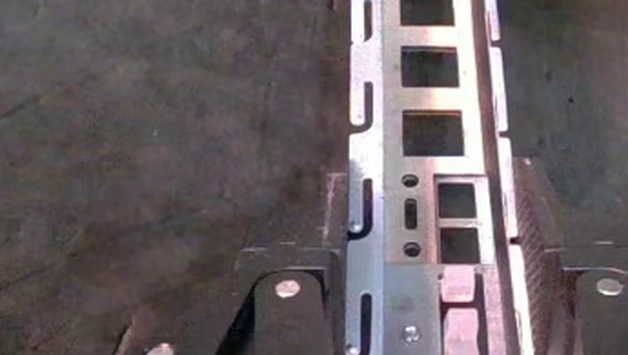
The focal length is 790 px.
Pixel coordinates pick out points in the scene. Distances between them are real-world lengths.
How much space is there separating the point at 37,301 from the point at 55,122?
0.113 feet

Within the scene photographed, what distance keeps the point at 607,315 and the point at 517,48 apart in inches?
5.92

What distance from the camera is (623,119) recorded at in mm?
264

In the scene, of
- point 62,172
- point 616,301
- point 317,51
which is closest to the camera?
point 616,301

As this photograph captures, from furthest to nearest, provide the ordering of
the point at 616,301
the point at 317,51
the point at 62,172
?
the point at 317,51 > the point at 62,172 > the point at 616,301

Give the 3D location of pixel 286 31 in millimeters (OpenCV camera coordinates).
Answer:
(-6, -35, 194)

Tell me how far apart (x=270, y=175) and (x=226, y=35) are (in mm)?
34

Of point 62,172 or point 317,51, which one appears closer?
point 62,172

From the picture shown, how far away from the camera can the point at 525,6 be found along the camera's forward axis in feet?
0.829

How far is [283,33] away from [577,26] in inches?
4.86

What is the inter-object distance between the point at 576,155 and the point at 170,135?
13.6 cm

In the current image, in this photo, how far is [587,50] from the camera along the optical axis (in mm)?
265

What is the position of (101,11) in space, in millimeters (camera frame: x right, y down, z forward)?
(-44, -34, 169)

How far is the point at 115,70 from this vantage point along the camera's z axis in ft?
0.546

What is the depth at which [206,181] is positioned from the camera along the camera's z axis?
6.69 inches

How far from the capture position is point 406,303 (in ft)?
0.482

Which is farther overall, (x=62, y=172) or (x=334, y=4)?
(x=334, y=4)

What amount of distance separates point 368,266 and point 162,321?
0.040 meters

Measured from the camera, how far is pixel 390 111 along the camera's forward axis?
0.545 ft

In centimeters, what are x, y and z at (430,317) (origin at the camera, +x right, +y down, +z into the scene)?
(2.2, 2.6, 14.5)

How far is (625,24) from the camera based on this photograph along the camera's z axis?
11.13 inches

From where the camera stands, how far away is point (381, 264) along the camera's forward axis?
0.496ft
